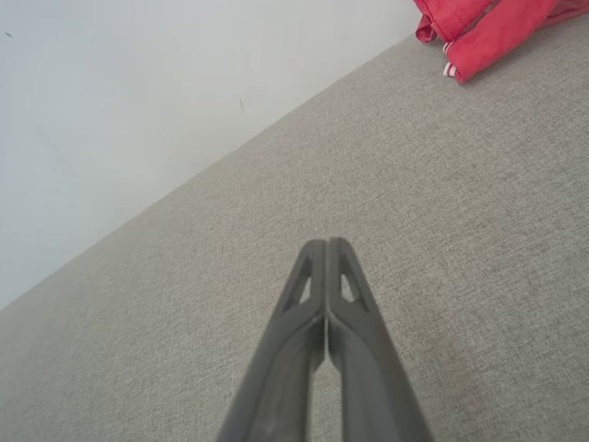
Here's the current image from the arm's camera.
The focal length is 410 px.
I'm checking: point (x=98, y=301) further than 900 millimeters from the camera?
nope

I'm checking: point (x=502, y=348) further than 300 millimeters from the camera?
nope

I'm checking: point (x=213, y=331) further than 110 millimeters from the camera?
yep

I'm checking: point (x=456, y=436) further than 200 millimeters from the camera?
nope

I'm checking: point (x=236, y=20) further than 300 millimeters from the camera?
yep

I'm checking: point (x=359, y=130) further than 410 millimeters from the camera?
nope

Looking at this photo, what's the depth of point (x=541, y=278) (mm)? Digits only.
146

